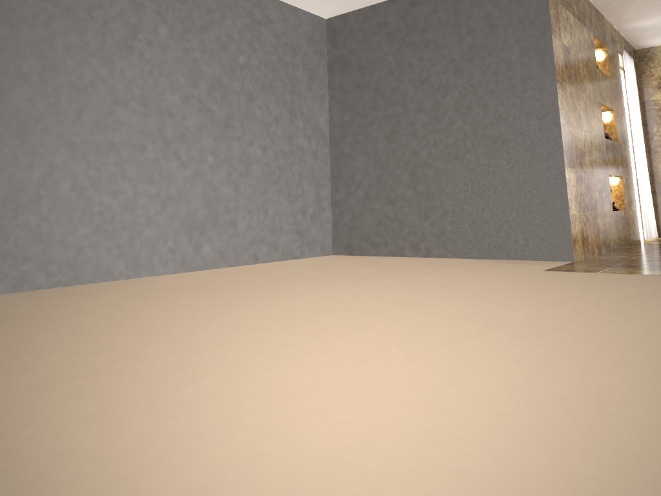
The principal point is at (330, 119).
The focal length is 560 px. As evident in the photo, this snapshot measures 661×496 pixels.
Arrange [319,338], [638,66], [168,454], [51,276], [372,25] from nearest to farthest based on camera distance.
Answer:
[168,454]
[319,338]
[51,276]
[372,25]
[638,66]

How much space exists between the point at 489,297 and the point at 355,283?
90 centimetres

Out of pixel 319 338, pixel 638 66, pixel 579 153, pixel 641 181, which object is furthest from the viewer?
pixel 638 66

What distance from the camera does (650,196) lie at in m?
6.78

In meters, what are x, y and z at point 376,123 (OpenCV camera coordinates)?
(0.45, 0.03, 5.50)

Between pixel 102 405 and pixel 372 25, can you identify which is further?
pixel 372 25

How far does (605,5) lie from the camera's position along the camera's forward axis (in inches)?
232

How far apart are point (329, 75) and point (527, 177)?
7.70ft

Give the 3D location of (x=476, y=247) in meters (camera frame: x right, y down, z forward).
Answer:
(1.23, 1.08, 4.71)

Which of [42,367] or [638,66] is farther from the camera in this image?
[638,66]

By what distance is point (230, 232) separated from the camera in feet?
15.2

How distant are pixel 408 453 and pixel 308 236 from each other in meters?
4.50

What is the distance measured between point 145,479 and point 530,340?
1.26 m

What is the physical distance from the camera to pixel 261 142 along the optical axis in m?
5.06

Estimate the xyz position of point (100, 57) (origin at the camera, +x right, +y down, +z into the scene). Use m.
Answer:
(-1.62, -0.43, 3.92)

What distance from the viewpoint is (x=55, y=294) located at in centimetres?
318

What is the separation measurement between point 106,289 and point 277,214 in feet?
6.49

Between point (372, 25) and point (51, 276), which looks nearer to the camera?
point (51, 276)

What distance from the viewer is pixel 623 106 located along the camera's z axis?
253 inches

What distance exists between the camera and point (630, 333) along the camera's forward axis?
5.87 feet

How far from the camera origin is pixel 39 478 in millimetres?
893

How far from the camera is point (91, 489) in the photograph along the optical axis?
85cm

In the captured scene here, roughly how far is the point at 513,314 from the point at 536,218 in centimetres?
244
